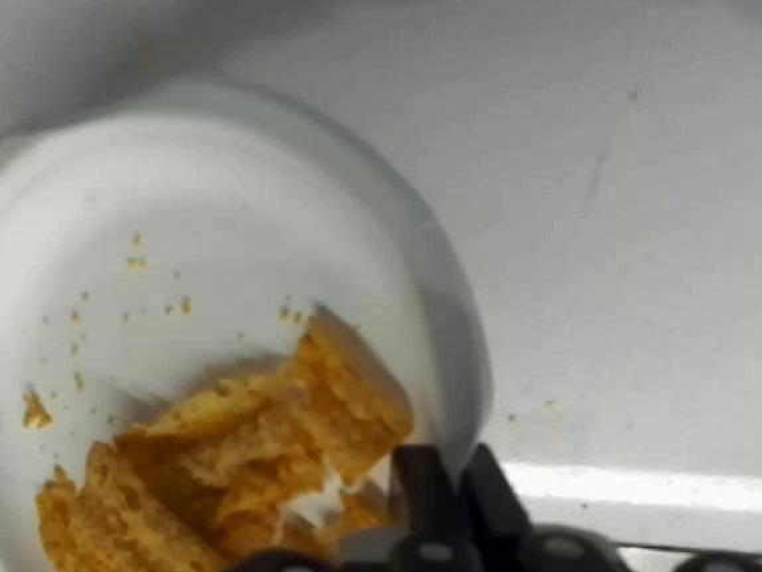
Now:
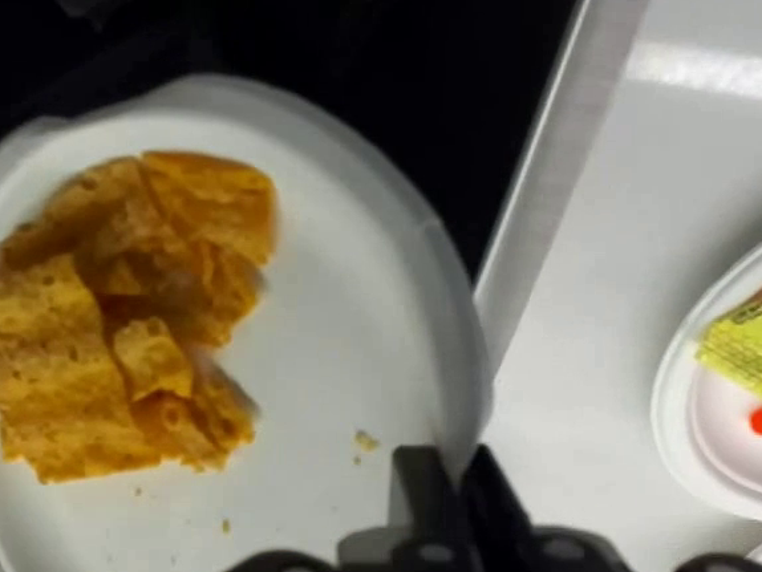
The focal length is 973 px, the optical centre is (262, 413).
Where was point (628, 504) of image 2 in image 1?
out of view
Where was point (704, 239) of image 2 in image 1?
out of view
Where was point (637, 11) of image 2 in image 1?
out of view
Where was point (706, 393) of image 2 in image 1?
out of view
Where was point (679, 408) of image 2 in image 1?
out of view
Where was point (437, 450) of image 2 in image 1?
on the gripper
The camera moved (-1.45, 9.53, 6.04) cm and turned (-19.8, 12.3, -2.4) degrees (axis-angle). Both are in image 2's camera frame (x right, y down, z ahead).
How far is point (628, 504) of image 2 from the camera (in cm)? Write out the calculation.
Match in image 1: out of view, so can't triangulate
Depth by eye ≈ 37.3 cm
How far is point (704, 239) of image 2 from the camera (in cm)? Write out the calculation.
Match in image 1: out of view, so can't triangulate
Depth by eye ≈ 28.9 cm
